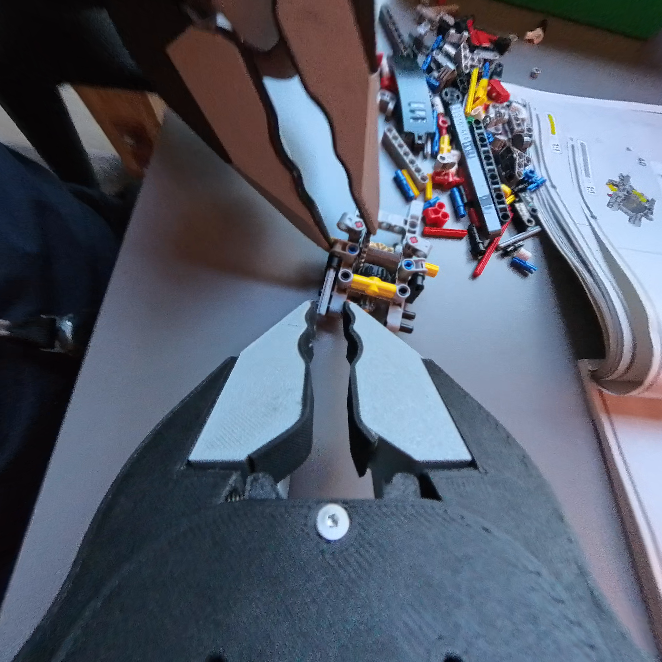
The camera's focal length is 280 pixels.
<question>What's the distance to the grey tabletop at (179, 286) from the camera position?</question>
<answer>about 16.2 centimeters</answer>
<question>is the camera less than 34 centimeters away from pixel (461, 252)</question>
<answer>yes</answer>
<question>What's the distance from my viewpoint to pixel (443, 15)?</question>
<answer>about 25.7 centimeters</answer>
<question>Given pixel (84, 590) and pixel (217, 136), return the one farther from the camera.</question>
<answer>pixel (217, 136)</answer>
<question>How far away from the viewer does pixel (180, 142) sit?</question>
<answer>about 19.2 centimeters</answer>
